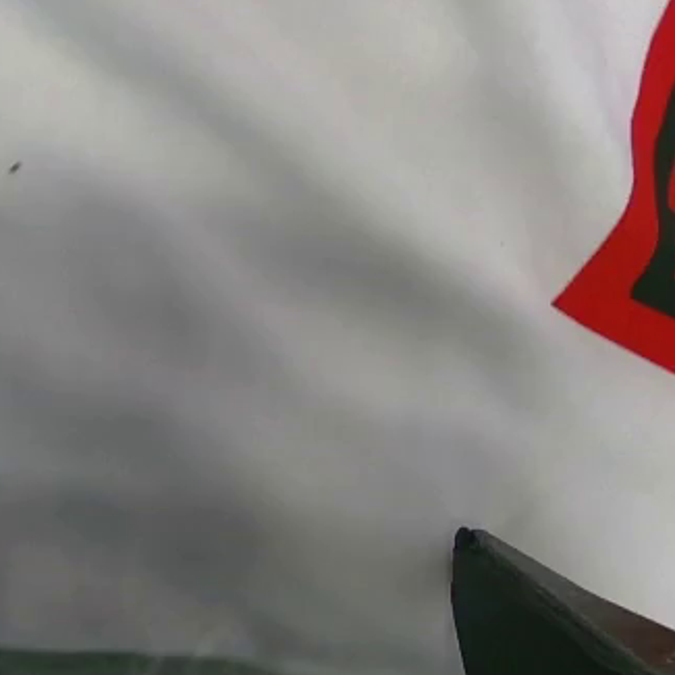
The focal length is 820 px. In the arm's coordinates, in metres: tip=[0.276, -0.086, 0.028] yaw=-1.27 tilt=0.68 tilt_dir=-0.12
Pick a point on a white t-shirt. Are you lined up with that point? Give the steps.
White t-shirt: at (160, 254)
Spot straight below the gripper: (192, 509)
Gap right in the picture ≈ -0.006 m
Gap up in the picture ≈ 0.051 m
Picture right, in the arm's axes = (cos(yaw), sin(yaw)) = (cos(-1.27), sin(-1.27)) = (0.296, -0.955)
Picture up, in the arm's axes = (-sin(yaw), cos(yaw)) = (0.955, 0.296)
Move = gap right · picture right + gap up · picture up = -0.006 · (0.296, -0.955) + 0.051 · (0.955, 0.296) = (0.047, 0.021) m
New position = tip + move = (0.276, -0.086) + (0.047, 0.021) = (0.323, -0.065) m
Length of the move = √(0.047² + 0.021²) = 0.051 m
Lined up (within 0.02 m)? 0.051 ≥ 0.02, so no
